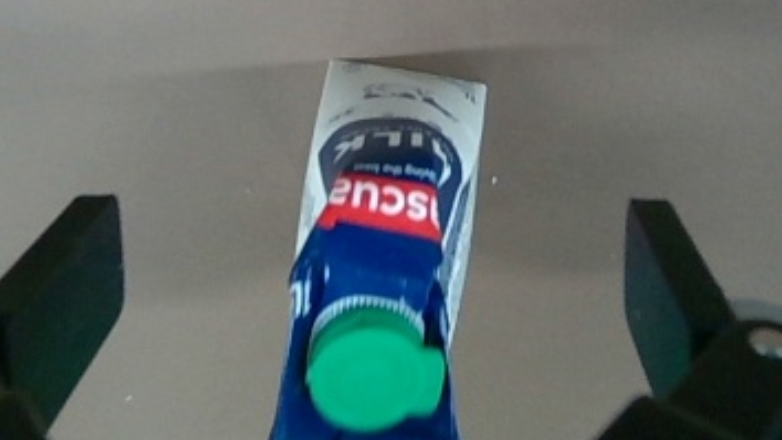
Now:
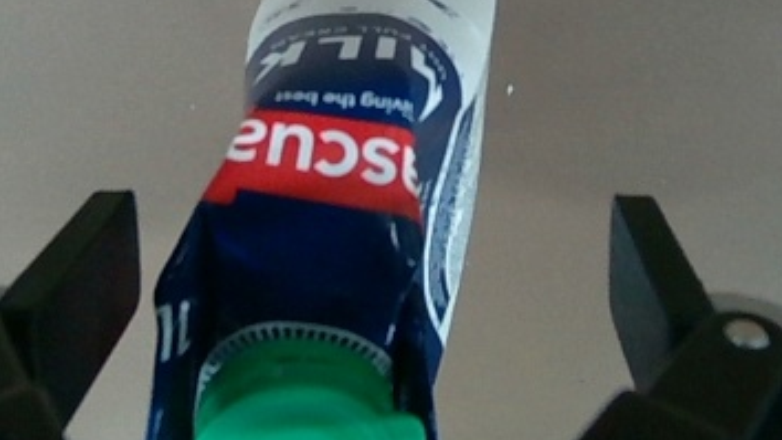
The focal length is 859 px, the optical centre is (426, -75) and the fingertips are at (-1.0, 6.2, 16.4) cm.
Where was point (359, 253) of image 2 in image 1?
[405, 259]
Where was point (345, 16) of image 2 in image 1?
[387, 119]
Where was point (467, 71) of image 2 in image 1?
[465, 159]
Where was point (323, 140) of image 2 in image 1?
[384, 192]
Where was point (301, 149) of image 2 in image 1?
[371, 197]
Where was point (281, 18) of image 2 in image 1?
[341, 120]
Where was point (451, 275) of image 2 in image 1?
[451, 311]
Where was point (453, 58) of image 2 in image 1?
[457, 149]
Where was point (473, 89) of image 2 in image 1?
[469, 173]
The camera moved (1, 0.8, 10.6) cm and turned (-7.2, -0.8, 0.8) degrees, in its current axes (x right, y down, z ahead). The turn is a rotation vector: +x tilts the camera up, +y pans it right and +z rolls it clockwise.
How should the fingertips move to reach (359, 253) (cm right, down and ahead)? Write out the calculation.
Same point in image 1: (405, 259)
Lens distortion: small
With the camera's turn undone = (405, 259) rotated by (7.2, 0.8, -0.8) degrees = (421, 140)
Shift in y = 140 − 253 = -113 px
Pixels from centre = 140 − (-75) = 215 px
Depth = (focal length × move down − pixels from centre × move ahead) / shift = (859 × 0.8 − 215 × 10.6) / (-113) = (687.2 − 2279) / (-113) = -1591.8 / (-113) = 14.1 cm
Right of the camera = (x − centre x) × depth / focal length = (359 − 426) × 14.1 / 859 = -1.1 cm
Down from the camera = (y − centre y) × depth / focal length = (253 − (-75)) × 14.1 / 859 = 5.4 cm
From the fingertips = (right, down, depth) − fingertips = (-1.1, 5.4, 14.1) − (-1.0, 6.2, 16.4) = (-0.1, -0.8, -2.3) cm
Would the fingertips close on that exact spot? maybe
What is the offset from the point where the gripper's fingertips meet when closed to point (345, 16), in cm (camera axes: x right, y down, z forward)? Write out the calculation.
Same point in image 1: (387, 119)
Lens distortion: small
With the camera's turn undone = (387, 119) rotated by (7.2, 0.8, -0.8) degrees = (402, 8)
Shift in x = 402 − 345 = 57 px
Pixels from centre = 402 − 426 = -24 px
Depth = (focal length × move right − pixels from centre × move ahead) / shift = (859 × 1 − (-24) × 10.6) / 57 = (859 − (-254.4)) / 57 = 1113.4 / 57 = 19.5 cm
Right of the camera = (x − centre x) × depth / focal length = (345 − 426) × 19.5 / 859 = -1.8 cm
Down from the camera = (y − centre y) × depth / focal length = (16 − (-75)) × 19.5 / 859 = 2.1 cm
From the fingertips = (right, down, depth) − fingertips = (-1.8, 2.1, 19.5) − (-1.0, 6.2, 16.4) = (-0.8, -4.1, 3.1) cm
Would the fingertips close on that exact spot? no
